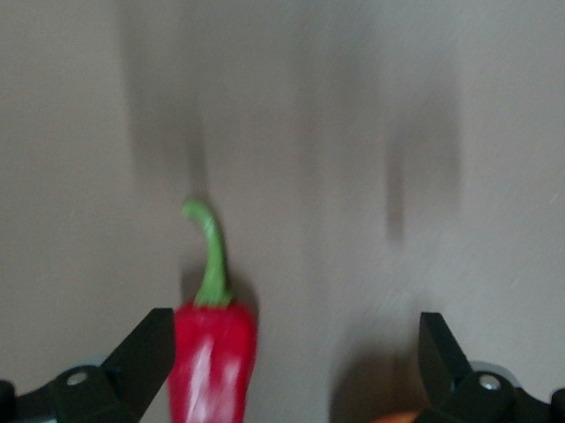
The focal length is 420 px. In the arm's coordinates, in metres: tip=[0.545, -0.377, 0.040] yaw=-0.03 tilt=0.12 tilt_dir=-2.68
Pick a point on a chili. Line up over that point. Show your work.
Chili: at (213, 361)
Going straight down, the gripper lands at: (312, 289)
Error right in the picture ≈ -0.042 m
Error up in the picture ≈ -0.023 m
Picture right, in the arm's axes = (cos(yaw), sin(yaw)) = (cos(-0.03), sin(-0.03)) = (1.000, -0.030)
Picture up, in the arm's axes = (-sin(yaw), cos(yaw)) = (0.030, 1.000)
Move = error right · picture right + error up · picture up = -0.042 · (1.000, -0.030) + (-0.023) · (0.030, 1.000) = (-0.043, -0.022) m
Target = tip + move = (0.545, -0.377) + (-0.043, -0.022) = (0.502, -0.399) m
Distance to move = √((-0.043)² + (-0.022)²) = 0.048 m
Already lined up (within 0.02 m)? 0.048 ≥ 0.02, so no
